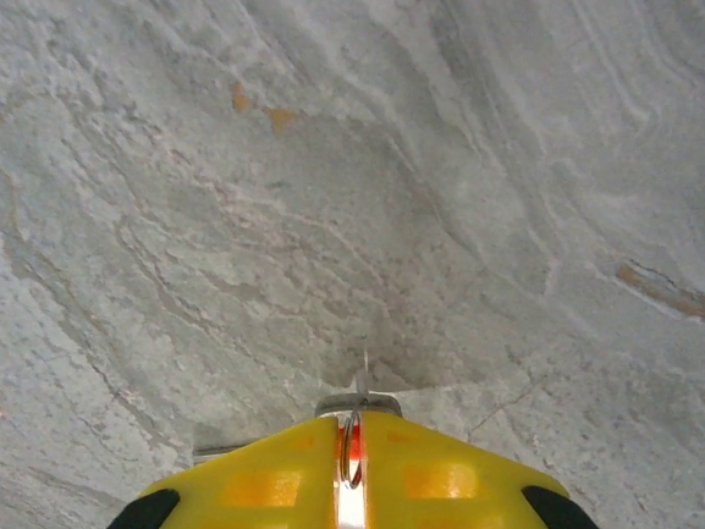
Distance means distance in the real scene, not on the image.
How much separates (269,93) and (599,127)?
5.4 cm

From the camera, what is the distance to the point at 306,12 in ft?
0.240

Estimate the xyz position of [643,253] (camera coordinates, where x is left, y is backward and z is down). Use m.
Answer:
(-0.051, -0.084, -0.002)

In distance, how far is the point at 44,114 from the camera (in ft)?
0.276

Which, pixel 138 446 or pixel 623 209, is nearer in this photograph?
pixel 623 209

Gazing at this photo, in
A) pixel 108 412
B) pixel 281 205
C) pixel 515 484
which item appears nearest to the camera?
pixel 515 484

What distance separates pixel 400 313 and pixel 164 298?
4.9cm

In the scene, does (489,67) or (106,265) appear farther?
(106,265)

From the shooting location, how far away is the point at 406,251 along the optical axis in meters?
0.088

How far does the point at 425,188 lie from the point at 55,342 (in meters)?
0.089

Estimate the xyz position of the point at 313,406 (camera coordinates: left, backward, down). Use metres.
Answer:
(0.009, -0.106, 0.031)

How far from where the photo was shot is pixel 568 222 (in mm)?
83

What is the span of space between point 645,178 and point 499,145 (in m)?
0.025

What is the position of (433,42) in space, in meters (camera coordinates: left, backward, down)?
(-0.012, -0.073, -0.034)

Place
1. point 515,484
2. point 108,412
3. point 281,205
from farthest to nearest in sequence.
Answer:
1. point 108,412
2. point 281,205
3. point 515,484

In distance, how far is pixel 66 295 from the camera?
0.101 m

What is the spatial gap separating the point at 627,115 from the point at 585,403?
5.7 centimetres

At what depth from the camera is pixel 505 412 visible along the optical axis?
0.332 feet

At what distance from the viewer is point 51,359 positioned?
109 millimetres

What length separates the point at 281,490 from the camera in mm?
72

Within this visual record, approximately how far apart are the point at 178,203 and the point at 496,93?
0.059 m

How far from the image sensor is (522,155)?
79mm
